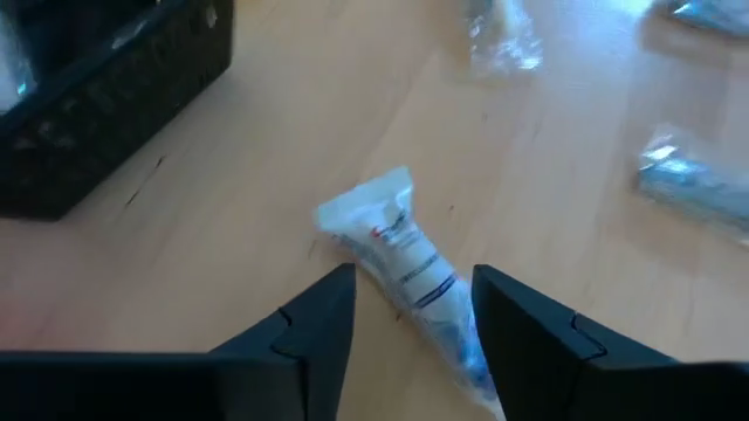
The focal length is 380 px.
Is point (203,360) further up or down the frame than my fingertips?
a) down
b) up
a
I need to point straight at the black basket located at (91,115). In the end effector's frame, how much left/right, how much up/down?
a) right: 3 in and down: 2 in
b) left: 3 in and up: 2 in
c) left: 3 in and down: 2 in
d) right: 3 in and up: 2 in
b
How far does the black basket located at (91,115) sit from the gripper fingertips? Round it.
4 in
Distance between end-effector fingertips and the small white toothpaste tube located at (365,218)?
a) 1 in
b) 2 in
a
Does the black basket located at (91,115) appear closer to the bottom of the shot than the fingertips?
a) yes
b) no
b
